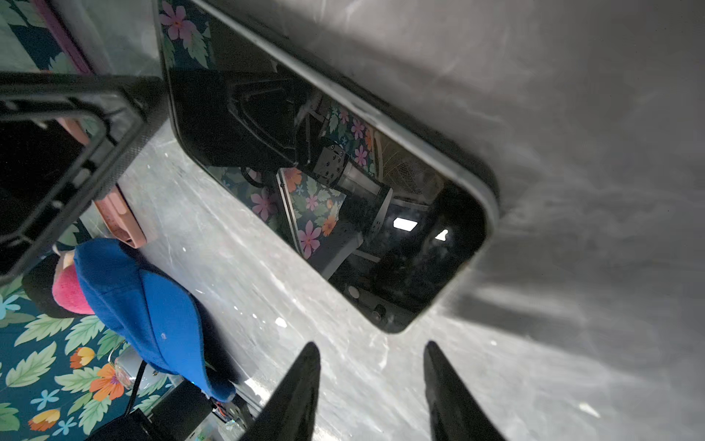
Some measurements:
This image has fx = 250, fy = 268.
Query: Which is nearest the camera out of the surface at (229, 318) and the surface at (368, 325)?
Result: The surface at (368, 325).
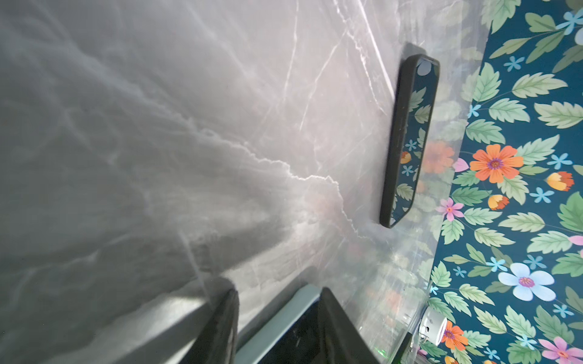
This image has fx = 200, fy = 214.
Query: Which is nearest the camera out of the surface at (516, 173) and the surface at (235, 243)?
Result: The surface at (235, 243).
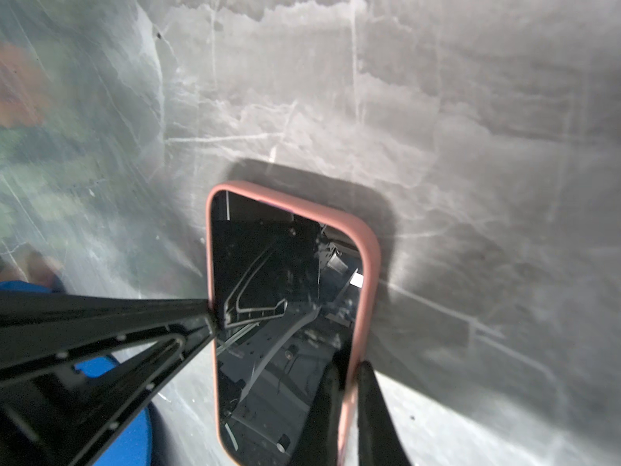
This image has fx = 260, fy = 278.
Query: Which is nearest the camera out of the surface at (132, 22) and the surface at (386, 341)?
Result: The surface at (386, 341).
